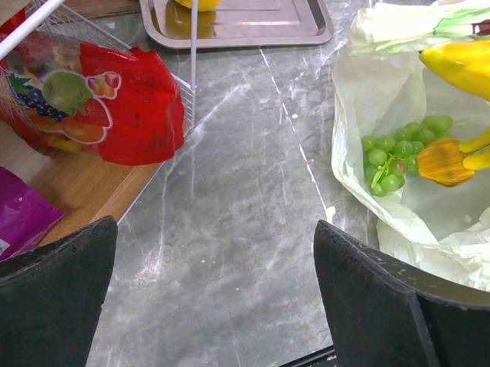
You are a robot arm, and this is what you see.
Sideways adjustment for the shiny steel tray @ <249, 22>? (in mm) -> Probably 30 millimeters right.
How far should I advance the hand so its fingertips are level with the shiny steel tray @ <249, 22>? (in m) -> About 0.37 meters.
